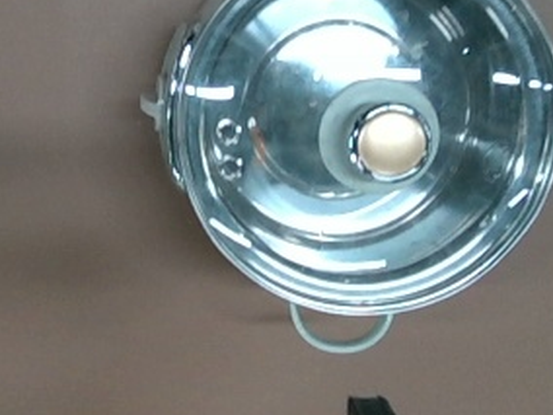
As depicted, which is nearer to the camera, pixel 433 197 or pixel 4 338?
pixel 433 197

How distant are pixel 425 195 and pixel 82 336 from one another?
29.7cm

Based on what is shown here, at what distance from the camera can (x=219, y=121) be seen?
0.467 meters

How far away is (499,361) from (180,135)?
0.357m

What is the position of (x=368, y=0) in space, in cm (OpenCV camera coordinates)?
(6.8, -15.3, 56.0)

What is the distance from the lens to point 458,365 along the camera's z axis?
667mm

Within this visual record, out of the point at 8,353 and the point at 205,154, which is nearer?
the point at 205,154

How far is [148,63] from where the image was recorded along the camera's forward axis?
1.889ft

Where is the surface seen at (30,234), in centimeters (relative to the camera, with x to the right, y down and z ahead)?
(-20.0, 2.3, 59.7)

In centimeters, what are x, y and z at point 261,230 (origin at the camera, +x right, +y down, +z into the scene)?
(-1.1, 1.5, 51.5)

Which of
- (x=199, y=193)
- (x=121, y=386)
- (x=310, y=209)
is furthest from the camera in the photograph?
(x=121, y=386)

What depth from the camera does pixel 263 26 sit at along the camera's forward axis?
53.6 cm

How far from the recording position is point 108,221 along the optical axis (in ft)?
1.976

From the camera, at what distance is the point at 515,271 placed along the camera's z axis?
0.652 meters

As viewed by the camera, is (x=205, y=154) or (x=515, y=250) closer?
(x=205, y=154)

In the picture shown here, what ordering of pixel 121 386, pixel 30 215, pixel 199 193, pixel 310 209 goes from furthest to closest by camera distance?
pixel 121 386 > pixel 30 215 > pixel 310 209 > pixel 199 193

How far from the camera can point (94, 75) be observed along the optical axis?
0.573 m

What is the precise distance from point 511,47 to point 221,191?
8.21 inches

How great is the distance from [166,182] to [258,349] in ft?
0.528

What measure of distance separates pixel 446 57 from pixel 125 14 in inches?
9.54

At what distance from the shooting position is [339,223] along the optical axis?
0.564 metres

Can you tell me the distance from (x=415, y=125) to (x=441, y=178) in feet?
0.467

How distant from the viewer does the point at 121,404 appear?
64.1 centimetres
